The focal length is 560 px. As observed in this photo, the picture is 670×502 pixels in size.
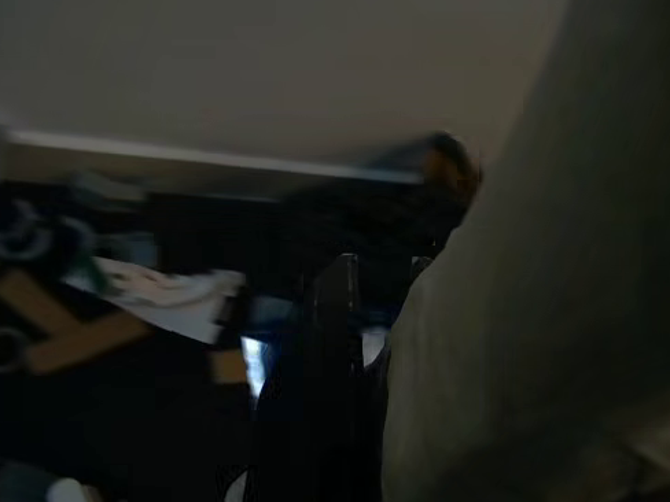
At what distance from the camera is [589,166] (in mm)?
49

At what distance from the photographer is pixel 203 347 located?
63.4 centimetres

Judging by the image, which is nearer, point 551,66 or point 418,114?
point 551,66

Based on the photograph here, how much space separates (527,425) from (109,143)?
1.978 ft

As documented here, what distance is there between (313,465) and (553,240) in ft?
0.126

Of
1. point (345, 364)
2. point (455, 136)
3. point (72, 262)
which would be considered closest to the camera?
point (345, 364)

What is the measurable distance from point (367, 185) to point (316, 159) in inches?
3.43

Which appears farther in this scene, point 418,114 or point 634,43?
point 418,114

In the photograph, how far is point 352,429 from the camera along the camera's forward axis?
2.74 inches

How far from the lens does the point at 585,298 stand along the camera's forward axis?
51mm

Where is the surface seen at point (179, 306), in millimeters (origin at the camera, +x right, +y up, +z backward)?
(-174, -61, -624)

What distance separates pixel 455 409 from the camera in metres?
0.062

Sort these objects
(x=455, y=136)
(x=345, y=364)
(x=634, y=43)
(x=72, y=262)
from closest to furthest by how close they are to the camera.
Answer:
(x=634, y=43)
(x=345, y=364)
(x=72, y=262)
(x=455, y=136)

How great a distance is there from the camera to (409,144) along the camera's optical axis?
708mm

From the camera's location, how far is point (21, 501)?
0.492 metres

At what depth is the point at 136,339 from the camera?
60.0cm

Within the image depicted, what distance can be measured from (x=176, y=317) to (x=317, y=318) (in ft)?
1.859

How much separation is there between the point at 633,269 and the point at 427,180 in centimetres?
61.6

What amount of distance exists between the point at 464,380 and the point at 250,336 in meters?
0.620

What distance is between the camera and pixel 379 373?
2.86 inches

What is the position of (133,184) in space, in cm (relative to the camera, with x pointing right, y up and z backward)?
(-23.3, 7.7, -64.3)

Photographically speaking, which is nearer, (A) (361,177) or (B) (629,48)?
(B) (629,48)

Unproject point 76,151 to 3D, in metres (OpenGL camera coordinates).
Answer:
(-0.270, 0.104, -0.578)
